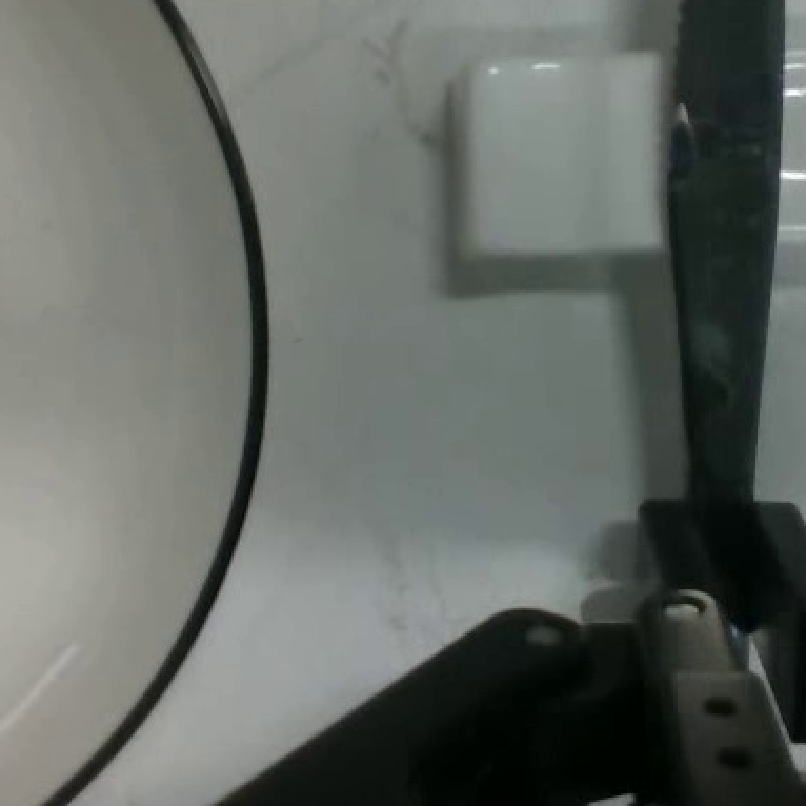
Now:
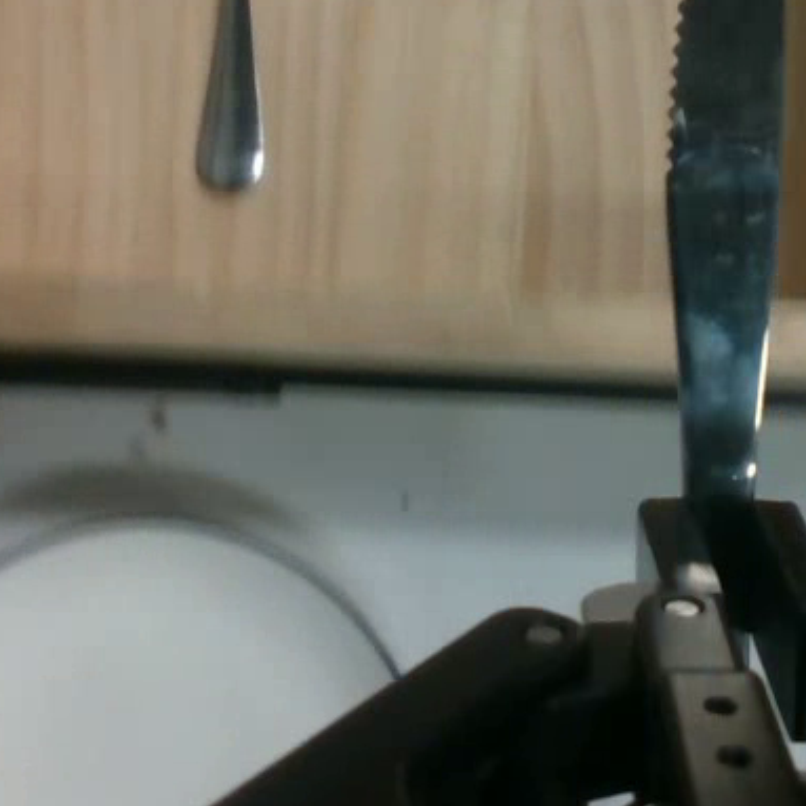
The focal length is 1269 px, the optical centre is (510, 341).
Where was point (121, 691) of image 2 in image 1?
out of view
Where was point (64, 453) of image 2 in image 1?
out of view
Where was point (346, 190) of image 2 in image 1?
out of view
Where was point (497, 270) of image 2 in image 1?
out of view
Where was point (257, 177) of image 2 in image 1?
out of view
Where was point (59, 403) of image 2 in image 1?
out of view
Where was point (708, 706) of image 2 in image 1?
on the gripper
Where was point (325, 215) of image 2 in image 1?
out of view
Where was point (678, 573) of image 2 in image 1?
on the gripper
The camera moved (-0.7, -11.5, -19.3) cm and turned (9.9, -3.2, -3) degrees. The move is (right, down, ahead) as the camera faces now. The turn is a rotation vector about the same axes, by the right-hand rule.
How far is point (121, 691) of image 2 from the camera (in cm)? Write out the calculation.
Match in image 1: out of view, so can't triangulate
Estimated depth ~ 39.5 cm
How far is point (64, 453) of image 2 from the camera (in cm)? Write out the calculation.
Match in image 1: out of view, so can't triangulate
Estimated depth ~ 41.1 cm
